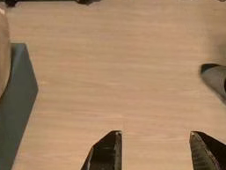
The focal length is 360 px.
the spot at pixel (x=223, y=73) distance from viewpoint: 113.0 centimeters
camera range to the spot at pixel (x=12, y=63): 98.5 centimeters
straight-line distance the spot at pixel (x=32, y=100) to the spot at pixel (x=223, y=73): 60.1 centimeters
line length the spot at pixel (x=92, y=156) to the spot at pixel (x=12, y=63): 93.4 centimeters
